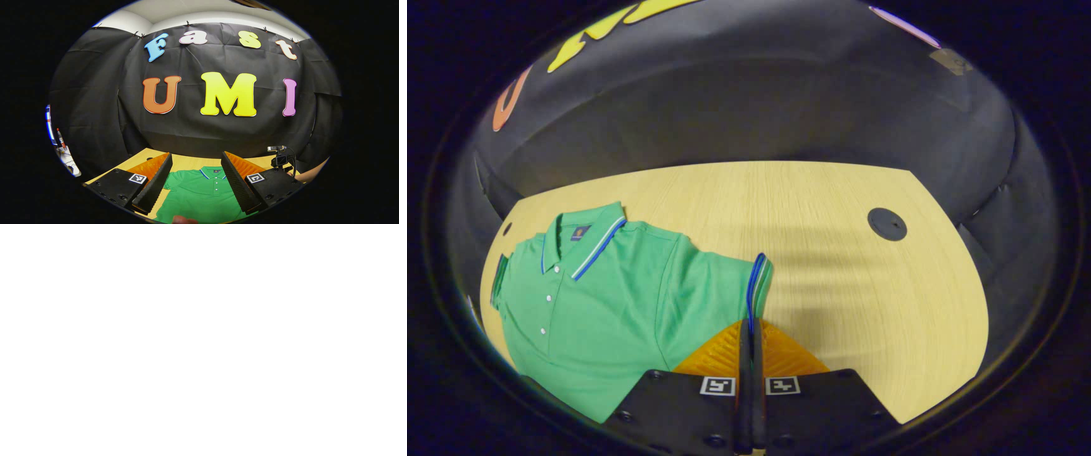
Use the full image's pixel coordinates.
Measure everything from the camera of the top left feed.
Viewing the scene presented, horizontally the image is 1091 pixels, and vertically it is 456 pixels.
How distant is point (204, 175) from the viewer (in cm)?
39.7

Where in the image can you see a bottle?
[61, 140]

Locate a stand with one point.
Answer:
(279, 158)

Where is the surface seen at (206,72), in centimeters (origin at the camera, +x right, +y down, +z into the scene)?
(4.9, -28.3, 54.5)

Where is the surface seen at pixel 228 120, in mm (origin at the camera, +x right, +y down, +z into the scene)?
(166, 40, 531)

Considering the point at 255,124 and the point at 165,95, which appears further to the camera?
the point at 165,95

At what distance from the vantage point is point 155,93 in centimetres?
61.5

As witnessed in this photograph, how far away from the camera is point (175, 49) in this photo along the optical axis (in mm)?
576

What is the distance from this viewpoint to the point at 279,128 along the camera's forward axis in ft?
1.585

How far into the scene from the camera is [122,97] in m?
0.626

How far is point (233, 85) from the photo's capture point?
0.516 meters

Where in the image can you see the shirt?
(199, 193)

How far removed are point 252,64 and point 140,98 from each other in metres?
0.813

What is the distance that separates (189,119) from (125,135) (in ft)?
1.954

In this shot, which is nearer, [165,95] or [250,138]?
[250,138]

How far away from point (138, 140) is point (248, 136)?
2.569 ft

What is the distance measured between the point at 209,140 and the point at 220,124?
4.98 inches

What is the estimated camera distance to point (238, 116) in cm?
52.3

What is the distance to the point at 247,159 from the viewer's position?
1.748 ft
